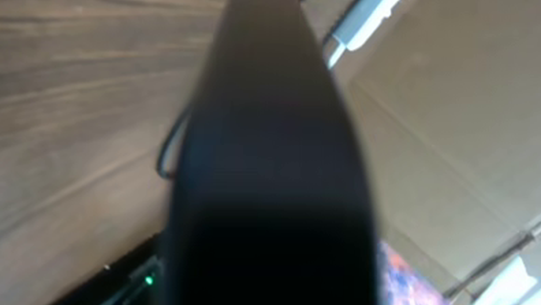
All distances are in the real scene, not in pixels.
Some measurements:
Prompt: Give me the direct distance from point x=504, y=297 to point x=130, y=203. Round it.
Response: approx. 80 centimetres

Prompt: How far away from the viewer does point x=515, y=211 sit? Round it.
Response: approx. 82 centimetres

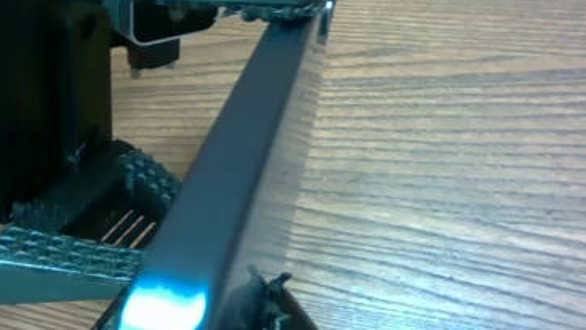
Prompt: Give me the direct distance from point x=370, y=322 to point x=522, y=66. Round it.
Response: approx. 19 centimetres

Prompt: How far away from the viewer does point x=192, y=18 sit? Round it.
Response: approx. 20 centimetres

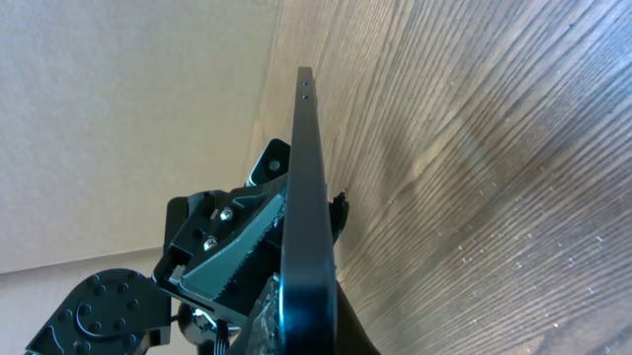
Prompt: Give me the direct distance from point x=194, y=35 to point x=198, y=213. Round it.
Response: approx. 40 centimetres

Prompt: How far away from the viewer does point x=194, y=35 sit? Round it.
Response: approx. 50 centimetres

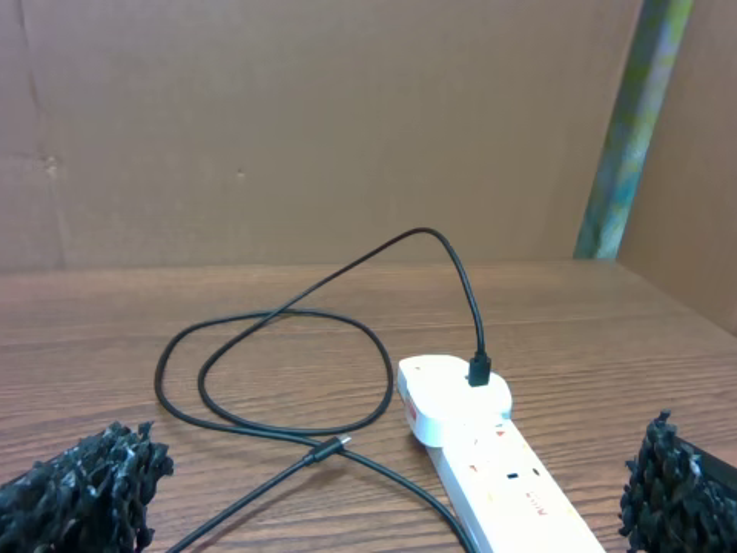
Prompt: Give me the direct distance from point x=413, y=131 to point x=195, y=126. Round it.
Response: approx. 24 centimetres

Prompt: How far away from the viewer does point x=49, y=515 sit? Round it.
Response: approx. 7 centimetres

